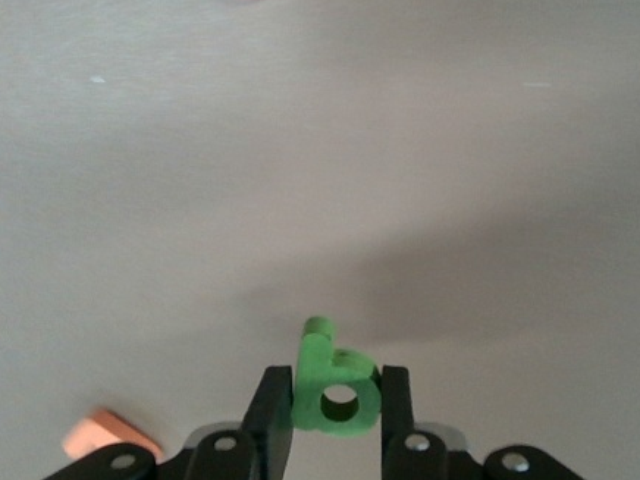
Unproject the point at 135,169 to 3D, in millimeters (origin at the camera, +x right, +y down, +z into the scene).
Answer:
(-60, -23, 189)

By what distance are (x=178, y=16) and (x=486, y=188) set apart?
0.11m

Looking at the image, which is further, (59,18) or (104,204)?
(104,204)

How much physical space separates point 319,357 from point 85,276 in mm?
97

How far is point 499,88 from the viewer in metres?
0.17

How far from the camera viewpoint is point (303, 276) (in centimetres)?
19.8

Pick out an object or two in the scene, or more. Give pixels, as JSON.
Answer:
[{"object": "green letter", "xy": [332, 388]}]

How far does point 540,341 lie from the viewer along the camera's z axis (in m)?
0.20

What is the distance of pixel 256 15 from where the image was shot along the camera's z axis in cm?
16.7

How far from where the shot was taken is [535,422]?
0.21 meters

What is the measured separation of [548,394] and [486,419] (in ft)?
0.08

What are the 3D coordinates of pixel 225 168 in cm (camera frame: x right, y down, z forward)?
(-3.0, -2.3, 18.6)

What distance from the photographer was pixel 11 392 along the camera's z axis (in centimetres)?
22.9

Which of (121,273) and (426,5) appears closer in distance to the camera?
(426,5)

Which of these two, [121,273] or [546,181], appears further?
[121,273]

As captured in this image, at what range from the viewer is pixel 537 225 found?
0.18 metres

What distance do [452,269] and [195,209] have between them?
0.289 feet

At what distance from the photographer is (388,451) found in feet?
0.39
